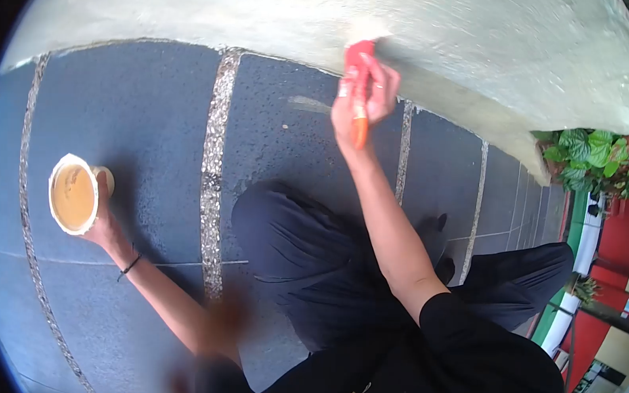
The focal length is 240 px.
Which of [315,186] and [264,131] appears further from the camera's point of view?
[315,186]

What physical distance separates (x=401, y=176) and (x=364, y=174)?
0.884 feet

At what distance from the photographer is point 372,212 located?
359 millimetres

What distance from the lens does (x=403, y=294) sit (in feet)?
1.11

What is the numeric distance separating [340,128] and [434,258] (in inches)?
16.76

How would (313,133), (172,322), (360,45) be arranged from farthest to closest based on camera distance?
1. (313,133)
2. (172,322)
3. (360,45)

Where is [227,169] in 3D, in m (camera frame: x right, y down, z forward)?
(-0.147, -0.045, 0.387)

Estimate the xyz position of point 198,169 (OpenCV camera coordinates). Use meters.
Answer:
(-0.191, -0.044, 0.364)

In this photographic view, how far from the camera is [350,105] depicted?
29.3cm

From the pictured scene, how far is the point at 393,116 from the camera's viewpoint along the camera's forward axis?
0.54 metres

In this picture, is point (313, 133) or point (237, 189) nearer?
point (237, 189)

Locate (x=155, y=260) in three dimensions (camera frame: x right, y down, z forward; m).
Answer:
(-0.278, 0.104, 0.342)

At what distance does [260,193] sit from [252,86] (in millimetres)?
203

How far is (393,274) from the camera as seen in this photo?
0.35 metres

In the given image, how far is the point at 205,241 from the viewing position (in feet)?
1.26

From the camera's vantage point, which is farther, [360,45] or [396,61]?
[396,61]

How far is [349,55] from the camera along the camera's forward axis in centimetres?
29.6

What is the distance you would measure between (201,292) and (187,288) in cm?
2.8

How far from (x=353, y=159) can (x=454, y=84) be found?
0.942 ft

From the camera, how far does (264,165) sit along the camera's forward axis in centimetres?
41.8

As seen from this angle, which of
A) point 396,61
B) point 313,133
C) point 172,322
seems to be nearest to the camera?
point 172,322

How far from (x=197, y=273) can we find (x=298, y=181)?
25.6cm

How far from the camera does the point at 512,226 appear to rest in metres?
0.95
